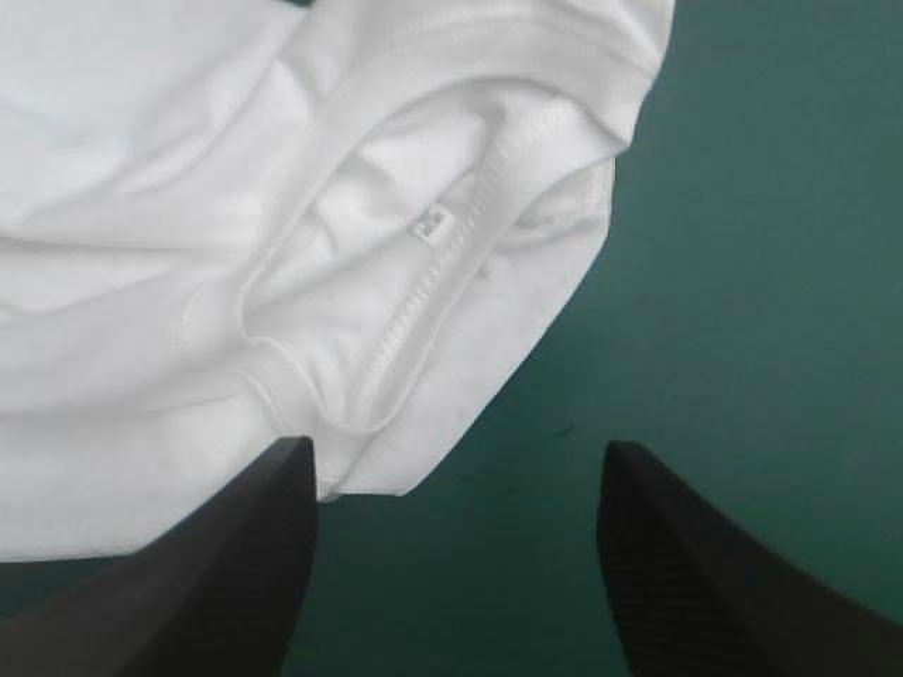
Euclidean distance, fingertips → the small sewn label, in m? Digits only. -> 0.155
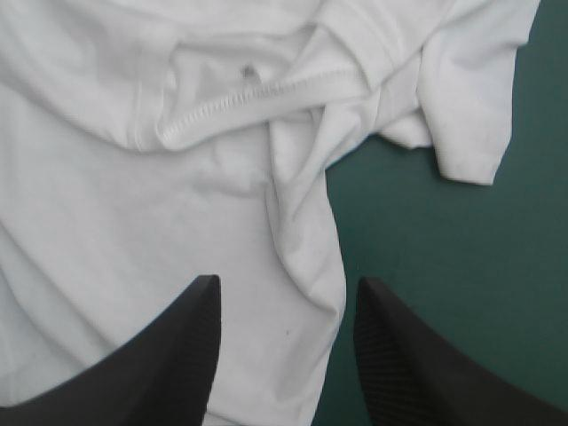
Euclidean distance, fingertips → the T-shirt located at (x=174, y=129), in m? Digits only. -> 0.231
